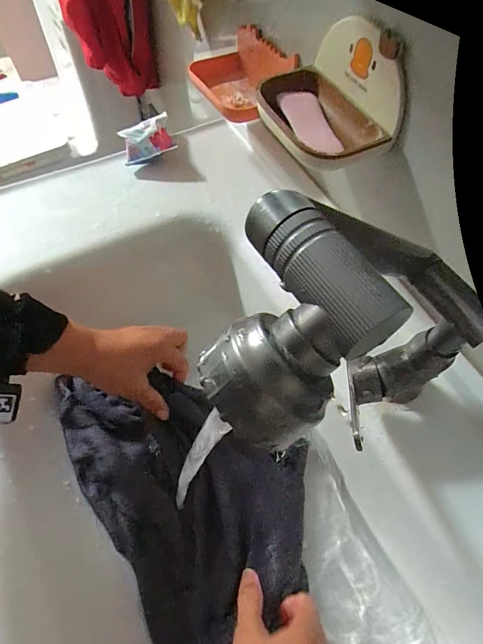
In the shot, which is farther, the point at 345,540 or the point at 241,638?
the point at 345,540

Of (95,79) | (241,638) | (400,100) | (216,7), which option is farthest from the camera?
(95,79)

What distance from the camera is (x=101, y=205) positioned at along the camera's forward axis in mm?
477

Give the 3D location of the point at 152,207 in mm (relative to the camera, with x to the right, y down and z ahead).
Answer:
(-115, -149, 479)

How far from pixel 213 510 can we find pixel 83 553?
5.19 inches

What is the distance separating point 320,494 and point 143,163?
1.583ft

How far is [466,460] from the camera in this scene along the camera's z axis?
0.346 m

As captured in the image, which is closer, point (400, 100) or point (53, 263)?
point (400, 100)

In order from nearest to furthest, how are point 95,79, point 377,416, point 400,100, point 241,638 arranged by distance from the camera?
point 241,638, point 400,100, point 377,416, point 95,79

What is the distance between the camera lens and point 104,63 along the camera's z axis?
828 mm

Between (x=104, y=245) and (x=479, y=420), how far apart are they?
44.8 centimetres

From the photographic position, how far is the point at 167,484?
1.338 feet

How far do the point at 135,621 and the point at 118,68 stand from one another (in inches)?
40.05

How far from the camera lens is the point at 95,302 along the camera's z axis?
19.16 inches

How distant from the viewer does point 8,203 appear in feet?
1.573

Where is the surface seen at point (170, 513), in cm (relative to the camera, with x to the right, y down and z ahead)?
(-7.7, 20.8, 40.1)

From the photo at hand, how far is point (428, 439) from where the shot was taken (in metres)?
0.361

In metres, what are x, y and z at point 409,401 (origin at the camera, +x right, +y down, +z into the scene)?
(0.172, 0.081, 0.376)

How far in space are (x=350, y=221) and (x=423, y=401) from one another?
276mm

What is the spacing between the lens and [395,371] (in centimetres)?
31.7

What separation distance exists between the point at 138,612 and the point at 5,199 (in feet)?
1.646

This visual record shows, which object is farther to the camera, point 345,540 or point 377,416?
point 345,540

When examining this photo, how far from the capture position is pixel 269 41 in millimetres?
422
